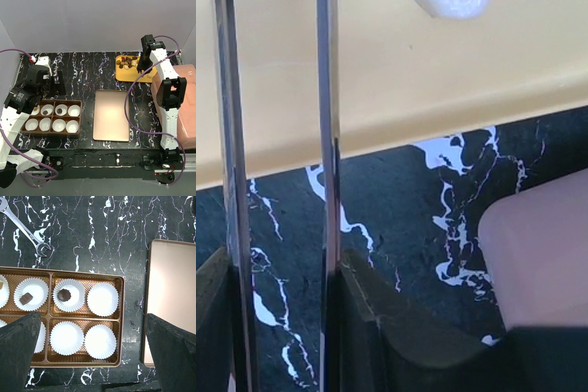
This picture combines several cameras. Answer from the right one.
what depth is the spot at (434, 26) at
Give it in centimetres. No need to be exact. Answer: 20 centimetres or so.
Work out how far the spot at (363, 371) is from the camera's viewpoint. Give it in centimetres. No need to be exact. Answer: That's 9 centimetres.
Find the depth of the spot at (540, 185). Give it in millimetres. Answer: It's 248 millimetres away.
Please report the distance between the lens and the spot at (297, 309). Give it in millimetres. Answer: It's roughly 270 millimetres from the lens.
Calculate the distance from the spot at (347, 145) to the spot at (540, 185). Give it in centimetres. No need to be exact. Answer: Close to 9 centimetres.
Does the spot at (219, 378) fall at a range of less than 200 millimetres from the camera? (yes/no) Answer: yes
